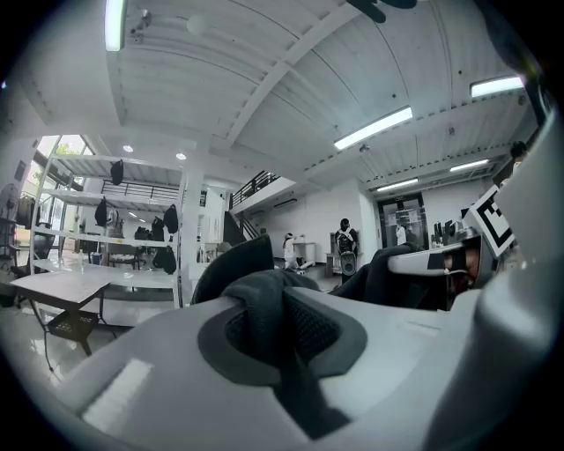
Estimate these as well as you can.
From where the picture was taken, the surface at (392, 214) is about 4436 mm away.
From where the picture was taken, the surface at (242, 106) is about 1454 mm away.
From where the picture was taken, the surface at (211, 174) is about 6791 mm away.
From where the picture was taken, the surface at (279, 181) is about 4055 mm away.
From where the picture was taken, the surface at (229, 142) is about 2011 mm away.
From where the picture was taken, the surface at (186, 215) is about 1596 mm away.
